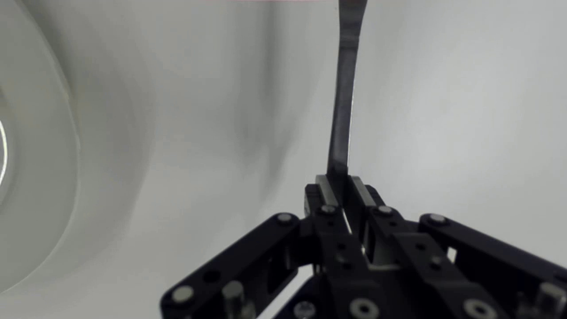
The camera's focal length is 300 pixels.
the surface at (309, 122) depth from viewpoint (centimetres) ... 20
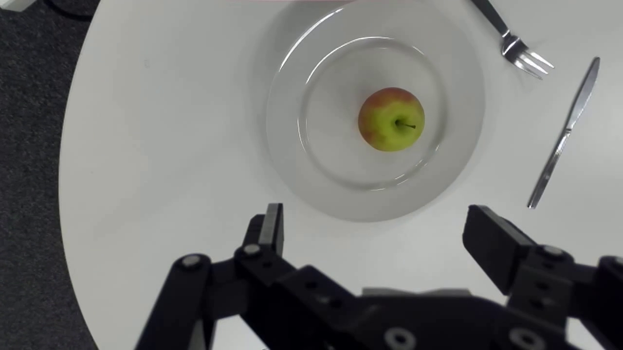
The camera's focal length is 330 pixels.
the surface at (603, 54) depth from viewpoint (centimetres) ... 41
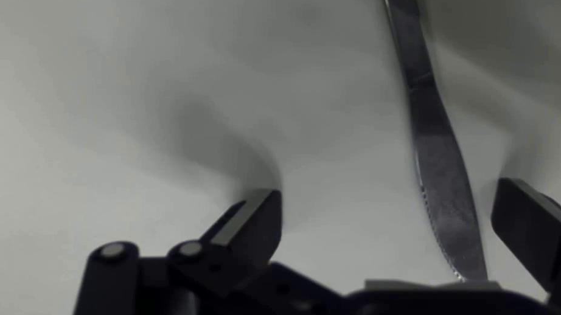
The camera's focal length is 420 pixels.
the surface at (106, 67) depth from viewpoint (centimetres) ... 13
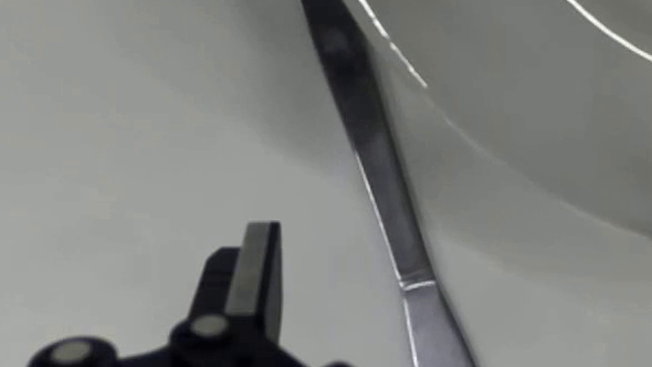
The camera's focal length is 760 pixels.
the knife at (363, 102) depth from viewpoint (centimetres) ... 17
